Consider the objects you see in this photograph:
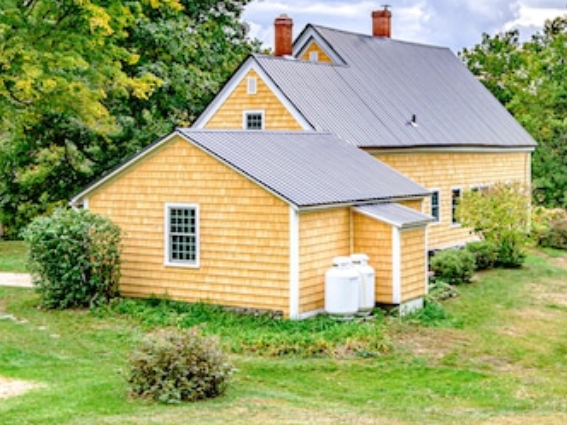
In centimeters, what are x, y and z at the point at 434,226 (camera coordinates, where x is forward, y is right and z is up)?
(2911, 514, -47)

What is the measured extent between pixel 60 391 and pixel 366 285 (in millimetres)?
7758

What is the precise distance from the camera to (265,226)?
18.8 m

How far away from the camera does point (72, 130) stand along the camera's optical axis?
32905 millimetres

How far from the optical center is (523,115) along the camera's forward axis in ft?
142

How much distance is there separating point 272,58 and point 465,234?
9.76 metres

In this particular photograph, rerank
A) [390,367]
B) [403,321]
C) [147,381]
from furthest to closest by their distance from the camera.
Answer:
[403,321], [390,367], [147,381]

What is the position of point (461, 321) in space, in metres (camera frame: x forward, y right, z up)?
(19.98, 4.16, -2.55)

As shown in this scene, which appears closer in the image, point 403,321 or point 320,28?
point 403,321

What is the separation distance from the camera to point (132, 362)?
1349 centimetres

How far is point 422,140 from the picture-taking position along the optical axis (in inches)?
1123

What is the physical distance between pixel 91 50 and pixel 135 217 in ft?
33.2

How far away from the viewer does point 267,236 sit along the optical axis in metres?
18.8

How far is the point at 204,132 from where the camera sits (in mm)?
20324

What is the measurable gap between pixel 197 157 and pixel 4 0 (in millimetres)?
11354

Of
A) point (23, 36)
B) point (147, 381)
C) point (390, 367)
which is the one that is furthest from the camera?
point (23, 36)

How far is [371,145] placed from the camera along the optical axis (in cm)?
2612

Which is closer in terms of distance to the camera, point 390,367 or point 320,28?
point 390,367

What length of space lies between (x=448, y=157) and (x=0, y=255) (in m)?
15.3

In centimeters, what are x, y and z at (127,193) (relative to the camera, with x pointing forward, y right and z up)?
(2090, -369, 45)

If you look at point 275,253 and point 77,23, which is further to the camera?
point 77,23

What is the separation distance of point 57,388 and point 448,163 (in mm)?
19208

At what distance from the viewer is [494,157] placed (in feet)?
108
